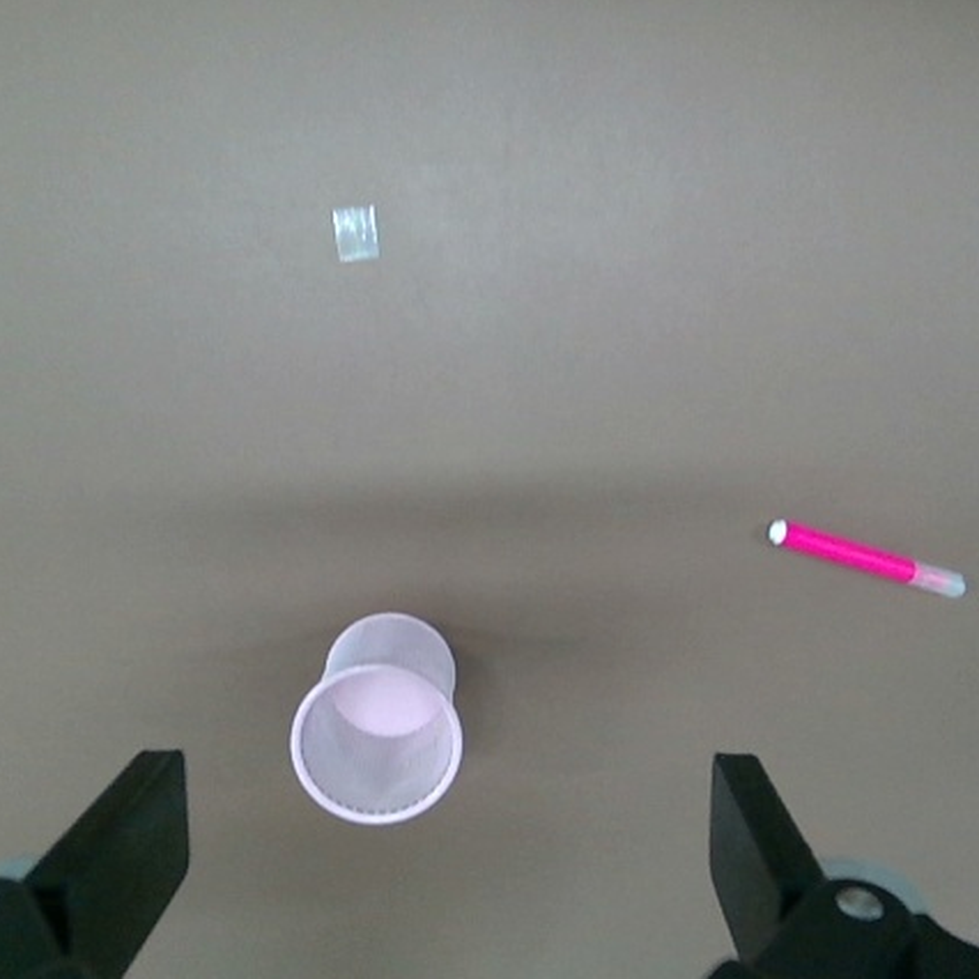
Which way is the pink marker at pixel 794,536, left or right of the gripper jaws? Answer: right
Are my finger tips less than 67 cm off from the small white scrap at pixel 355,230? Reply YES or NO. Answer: YES
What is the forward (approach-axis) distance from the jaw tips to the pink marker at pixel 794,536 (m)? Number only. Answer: 0.389
